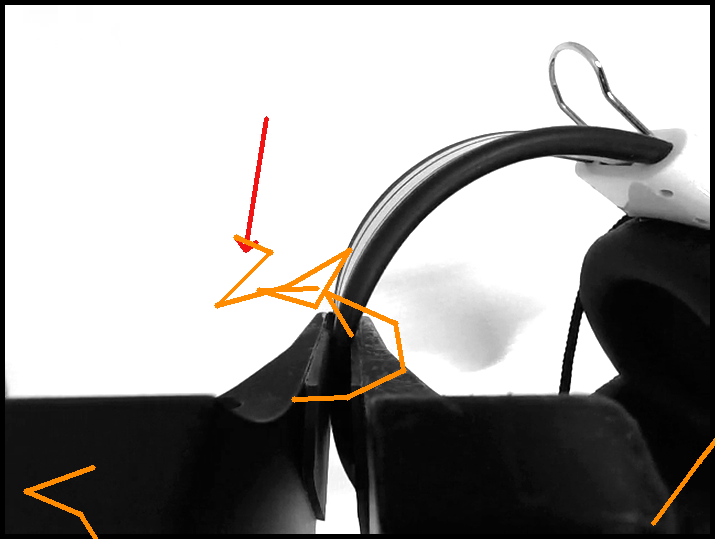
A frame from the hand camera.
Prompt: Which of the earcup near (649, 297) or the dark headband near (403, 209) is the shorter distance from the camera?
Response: The dark headband.

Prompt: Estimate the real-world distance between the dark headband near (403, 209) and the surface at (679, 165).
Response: Around 77 millimetres.

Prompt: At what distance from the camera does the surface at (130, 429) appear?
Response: Around 33 millimetres.

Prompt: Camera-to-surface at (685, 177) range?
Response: Around 118 millimetres.

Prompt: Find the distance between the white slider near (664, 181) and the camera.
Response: Around 121 millimetres.

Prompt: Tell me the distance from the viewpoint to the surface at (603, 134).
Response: Around 115 millimetres.

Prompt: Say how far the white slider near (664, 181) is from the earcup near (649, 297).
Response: Around 48 millimetres.

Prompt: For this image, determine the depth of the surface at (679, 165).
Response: Around 117 millimetres.

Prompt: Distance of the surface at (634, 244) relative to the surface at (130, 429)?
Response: Around 164 millimetres.

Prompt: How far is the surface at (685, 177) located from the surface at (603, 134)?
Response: Around 27 millimetres.

